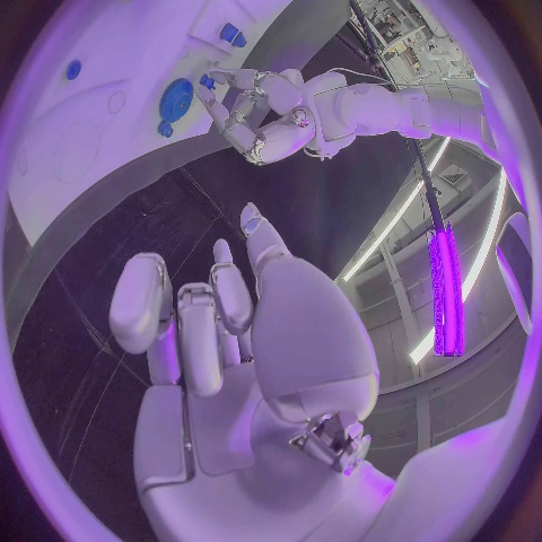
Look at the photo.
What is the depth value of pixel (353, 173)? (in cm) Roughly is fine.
97
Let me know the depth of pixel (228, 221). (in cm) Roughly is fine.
104
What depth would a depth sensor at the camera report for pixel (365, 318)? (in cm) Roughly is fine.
240
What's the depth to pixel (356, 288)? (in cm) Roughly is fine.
264
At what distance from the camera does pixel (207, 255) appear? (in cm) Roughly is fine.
87
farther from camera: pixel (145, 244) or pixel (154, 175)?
pixel (145, 244)
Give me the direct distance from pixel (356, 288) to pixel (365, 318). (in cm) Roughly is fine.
50
